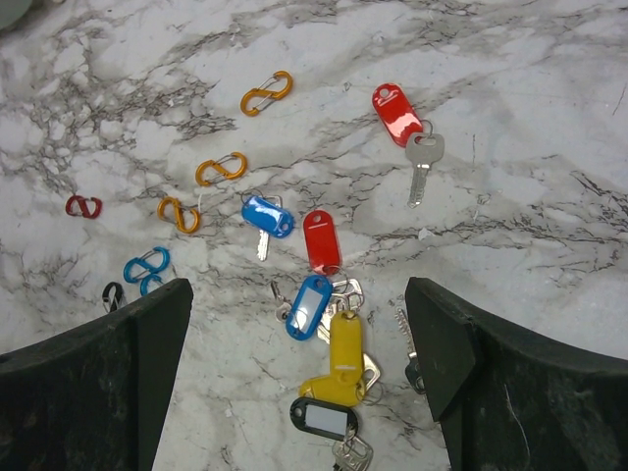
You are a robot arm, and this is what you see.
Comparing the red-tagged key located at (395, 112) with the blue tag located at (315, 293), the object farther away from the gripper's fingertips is the red-tagged key.
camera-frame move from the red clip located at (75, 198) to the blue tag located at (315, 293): 257 millimetres right, 81 millimetres down and 139 millimetres back
